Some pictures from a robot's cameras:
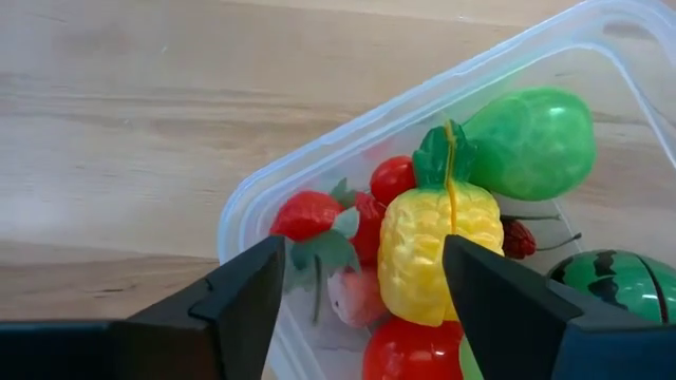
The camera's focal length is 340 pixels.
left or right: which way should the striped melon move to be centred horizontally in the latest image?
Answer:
Left
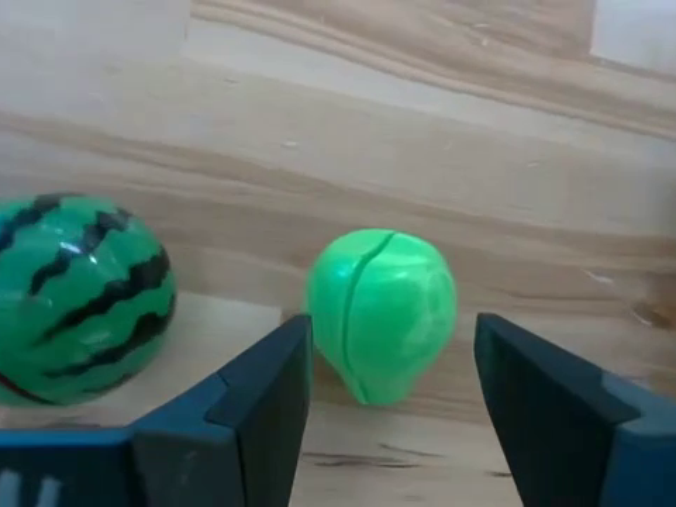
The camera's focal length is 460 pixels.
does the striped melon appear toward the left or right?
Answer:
Left
